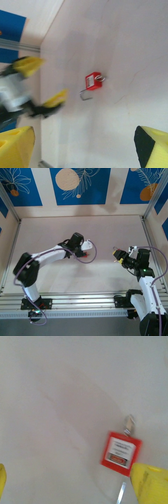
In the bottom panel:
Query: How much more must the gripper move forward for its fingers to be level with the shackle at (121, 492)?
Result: about 4.9 centimetres
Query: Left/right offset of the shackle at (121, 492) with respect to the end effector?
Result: 7.1 centimetres to the right
